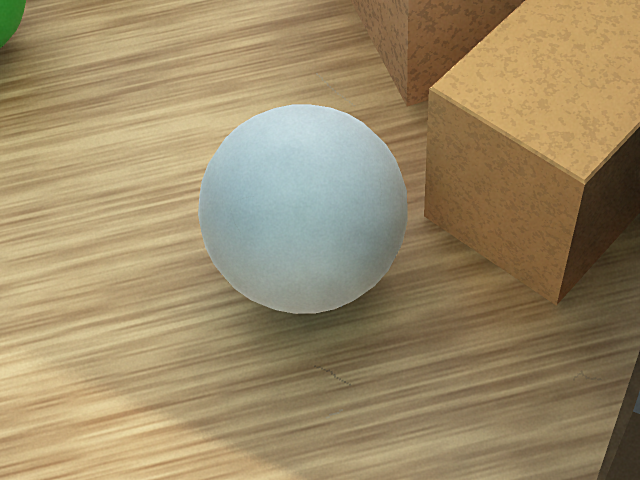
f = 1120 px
Range to the spot at 451,62? No need to be exact. Tell me briefly.
41 centimetres.

i need the depth for the ball near 303,208
No need to be exact. Tell me briefly.
It's about 33 centimetres away.

Which of the spot at 183,215 or the spot at 346,148 is the shorter distance from the camera? Tell me briefly.
The spot at 346,148 is nearer.

How far into the scene is the spot at 471,110, counting from the camera? No need to be exact. Tell me briefly.
Estimated at 33 centimetres.

Estimate depth: the spot at 131,245. No need to be exact. Tell me briefly.
40 centimetres, roughly.

